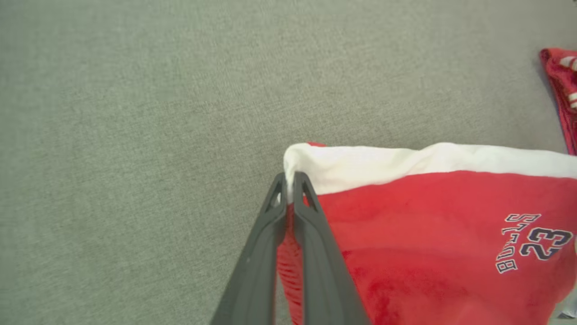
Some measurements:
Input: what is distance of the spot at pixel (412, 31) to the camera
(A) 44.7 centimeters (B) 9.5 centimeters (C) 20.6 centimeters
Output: C
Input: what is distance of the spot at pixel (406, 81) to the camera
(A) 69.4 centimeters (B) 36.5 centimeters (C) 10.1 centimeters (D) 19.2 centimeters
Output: D
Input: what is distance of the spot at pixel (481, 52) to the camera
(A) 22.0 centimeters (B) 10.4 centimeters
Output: A
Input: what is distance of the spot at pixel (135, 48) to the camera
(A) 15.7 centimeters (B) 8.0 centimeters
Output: A
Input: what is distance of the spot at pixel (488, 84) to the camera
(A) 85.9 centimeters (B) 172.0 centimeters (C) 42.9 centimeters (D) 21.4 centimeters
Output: D
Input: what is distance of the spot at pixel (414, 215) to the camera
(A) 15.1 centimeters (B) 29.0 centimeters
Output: A
